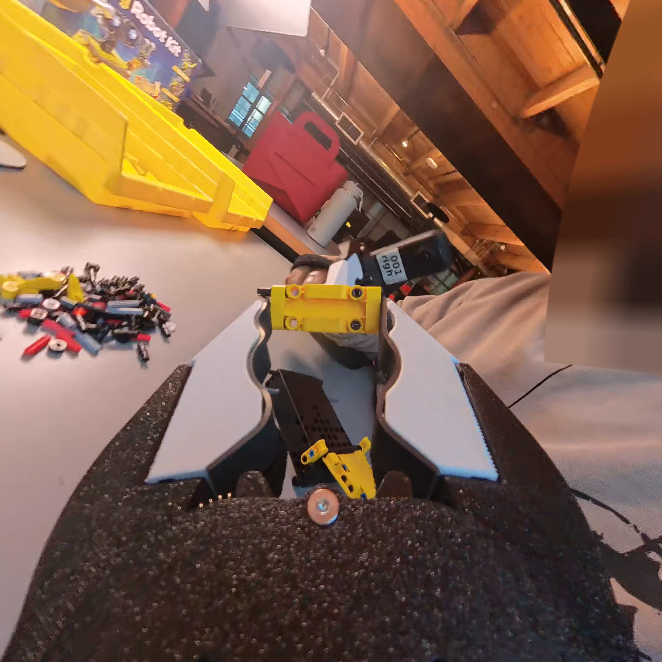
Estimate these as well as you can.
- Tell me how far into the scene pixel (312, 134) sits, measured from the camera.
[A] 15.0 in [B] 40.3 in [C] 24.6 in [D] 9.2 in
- B
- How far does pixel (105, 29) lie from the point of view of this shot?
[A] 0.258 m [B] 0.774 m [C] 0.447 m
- C
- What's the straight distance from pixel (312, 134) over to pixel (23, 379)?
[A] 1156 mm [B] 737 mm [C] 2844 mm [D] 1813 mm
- A
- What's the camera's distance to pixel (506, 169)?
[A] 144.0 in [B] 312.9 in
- A
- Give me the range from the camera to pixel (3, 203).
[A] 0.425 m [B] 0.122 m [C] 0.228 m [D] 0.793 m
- C
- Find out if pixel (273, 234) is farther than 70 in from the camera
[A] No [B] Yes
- A
